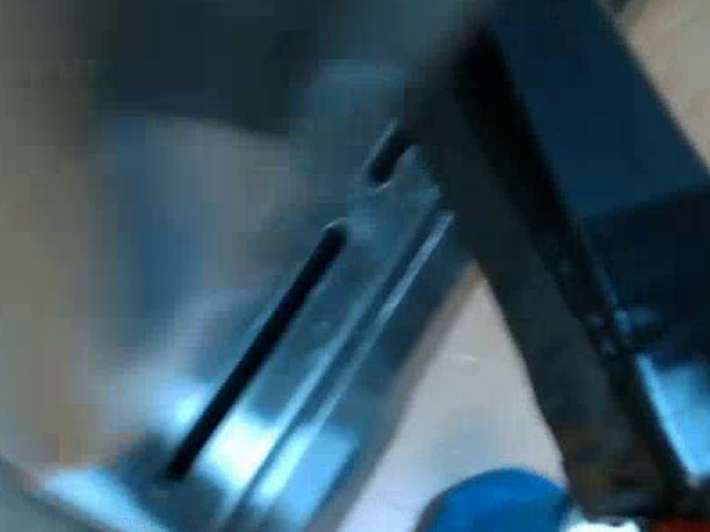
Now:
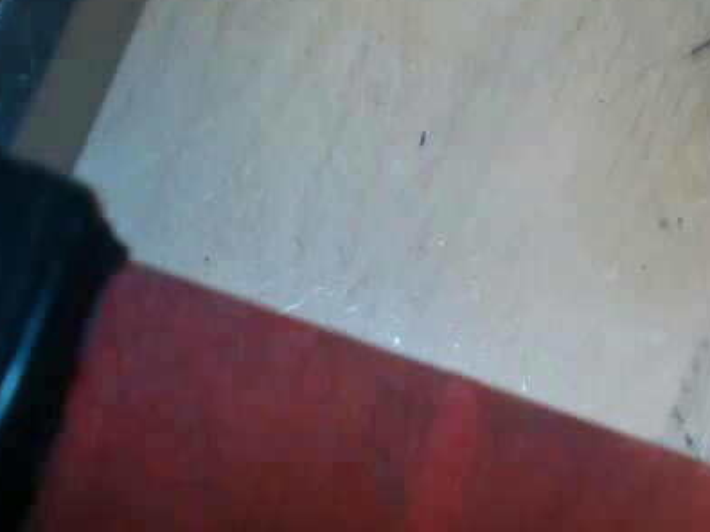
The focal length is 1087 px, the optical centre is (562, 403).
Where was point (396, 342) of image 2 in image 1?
out of view
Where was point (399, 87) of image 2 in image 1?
out of view
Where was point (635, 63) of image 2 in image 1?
out of view
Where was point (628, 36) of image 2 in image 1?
out of view
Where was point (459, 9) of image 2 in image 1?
out of view
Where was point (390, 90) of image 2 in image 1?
out of view
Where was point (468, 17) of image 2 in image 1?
out of view
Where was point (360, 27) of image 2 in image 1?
out of view
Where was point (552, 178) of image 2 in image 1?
out of view
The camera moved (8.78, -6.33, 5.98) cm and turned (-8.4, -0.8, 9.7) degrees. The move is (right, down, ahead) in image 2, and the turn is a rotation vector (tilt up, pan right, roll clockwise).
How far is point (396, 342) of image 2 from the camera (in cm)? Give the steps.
Match in image 1: out of view, so can't triangulate
Estimated depth ≈ 26.9 cm
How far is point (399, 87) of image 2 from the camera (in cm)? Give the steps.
Match in image 1: out of view, so can't triangulate
Estimated depth ≈ 27.7 cm
